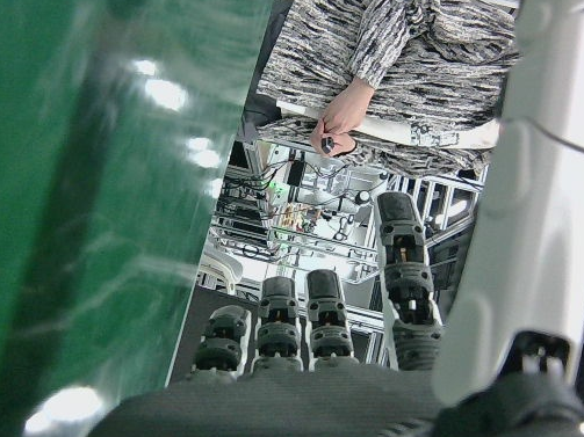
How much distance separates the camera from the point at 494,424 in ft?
0.360

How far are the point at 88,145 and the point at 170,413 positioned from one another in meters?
0.101

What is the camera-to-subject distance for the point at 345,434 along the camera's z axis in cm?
12.7

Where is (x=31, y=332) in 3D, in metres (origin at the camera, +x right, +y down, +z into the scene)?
(-0.087, 0.038, 0.180)

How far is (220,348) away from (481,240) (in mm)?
152

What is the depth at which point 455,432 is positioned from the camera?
117mm

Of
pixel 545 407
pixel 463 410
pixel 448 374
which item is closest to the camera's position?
pixel 545 407

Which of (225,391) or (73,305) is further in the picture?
(73,305)

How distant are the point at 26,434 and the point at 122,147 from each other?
113 millimetres

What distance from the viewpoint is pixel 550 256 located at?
0.174m

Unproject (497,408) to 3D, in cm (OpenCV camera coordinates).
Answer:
(4.4, 4.0, 11.3)

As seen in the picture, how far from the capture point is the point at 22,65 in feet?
0.458

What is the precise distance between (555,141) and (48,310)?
181mm

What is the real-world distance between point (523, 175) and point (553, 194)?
11mm

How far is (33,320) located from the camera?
0.180 meters

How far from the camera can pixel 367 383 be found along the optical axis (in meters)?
0.142

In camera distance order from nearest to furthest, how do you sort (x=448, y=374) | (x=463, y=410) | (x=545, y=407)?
(x=545, y=407), (x=463, y=410), (x=448, y=374)

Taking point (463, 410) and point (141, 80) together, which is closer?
point (463, 410)

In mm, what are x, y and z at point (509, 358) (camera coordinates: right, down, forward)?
(70, 45, 171)

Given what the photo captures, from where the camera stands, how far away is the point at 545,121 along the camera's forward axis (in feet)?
0.589

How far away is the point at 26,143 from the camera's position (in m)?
0.150

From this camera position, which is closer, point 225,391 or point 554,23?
point 225,391
